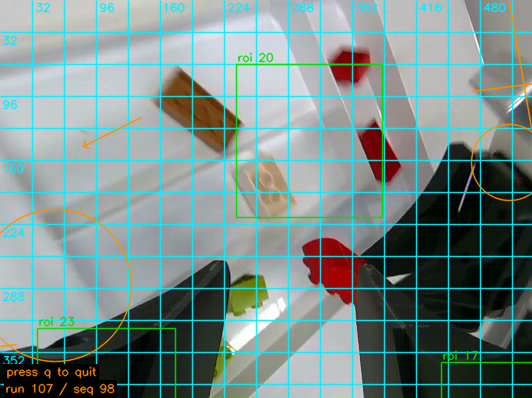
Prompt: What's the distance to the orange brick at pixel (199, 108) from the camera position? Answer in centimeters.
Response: 30.5 centimetres

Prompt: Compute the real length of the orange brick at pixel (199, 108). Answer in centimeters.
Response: 6.4 centimetres

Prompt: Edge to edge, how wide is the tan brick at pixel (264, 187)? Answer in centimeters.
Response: 3.6 centimetres

